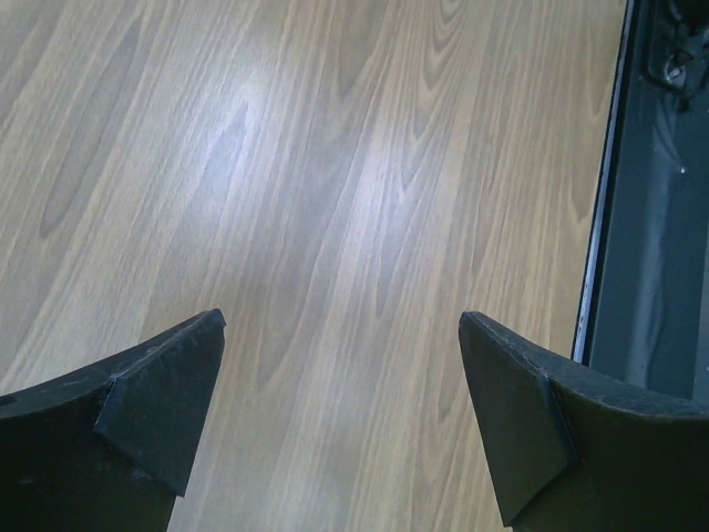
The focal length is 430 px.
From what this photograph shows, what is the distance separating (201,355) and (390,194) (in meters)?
0.227

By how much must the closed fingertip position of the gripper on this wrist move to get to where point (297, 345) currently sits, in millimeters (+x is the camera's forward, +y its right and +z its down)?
(143, -35, 33)

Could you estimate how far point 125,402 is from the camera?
89mm

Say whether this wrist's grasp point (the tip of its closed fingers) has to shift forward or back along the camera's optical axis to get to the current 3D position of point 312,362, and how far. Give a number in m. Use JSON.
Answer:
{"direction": "forward", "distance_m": 0.145}

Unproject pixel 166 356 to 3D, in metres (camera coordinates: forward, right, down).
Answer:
(0.108, -0.048, 0.021)

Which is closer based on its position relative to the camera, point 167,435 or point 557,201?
point 167,435

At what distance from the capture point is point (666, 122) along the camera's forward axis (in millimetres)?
438

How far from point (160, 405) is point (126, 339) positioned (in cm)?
18.1

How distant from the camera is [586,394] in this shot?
7.6 centimetres

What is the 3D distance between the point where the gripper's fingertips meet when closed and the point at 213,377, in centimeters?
4.6

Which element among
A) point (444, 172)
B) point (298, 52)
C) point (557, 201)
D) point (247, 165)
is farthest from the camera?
point (557, 201)

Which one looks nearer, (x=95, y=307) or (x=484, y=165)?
(x=95, y=307)

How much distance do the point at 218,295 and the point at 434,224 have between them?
16.9cm

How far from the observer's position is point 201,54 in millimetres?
294

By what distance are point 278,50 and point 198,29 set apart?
5.5cm

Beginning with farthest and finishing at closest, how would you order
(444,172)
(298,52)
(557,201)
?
(557,201), (444,172), (298,52)

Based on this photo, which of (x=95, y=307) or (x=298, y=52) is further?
(x=298, y=52)

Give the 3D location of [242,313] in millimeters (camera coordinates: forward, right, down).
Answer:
(283, -76, 27)

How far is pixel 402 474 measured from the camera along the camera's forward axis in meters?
0.307

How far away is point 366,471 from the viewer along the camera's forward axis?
0.978 feet

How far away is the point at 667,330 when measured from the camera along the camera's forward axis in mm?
406

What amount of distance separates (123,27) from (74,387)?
28.5cm

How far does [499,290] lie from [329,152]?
0.568 feet

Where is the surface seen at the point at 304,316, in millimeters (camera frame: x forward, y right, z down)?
(297, -37, 30)

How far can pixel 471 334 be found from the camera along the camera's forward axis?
139mm

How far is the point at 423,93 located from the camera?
34.9 centimetres

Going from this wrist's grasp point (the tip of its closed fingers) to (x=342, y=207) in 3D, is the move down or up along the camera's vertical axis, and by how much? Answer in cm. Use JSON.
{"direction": "up", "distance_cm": 6.3}
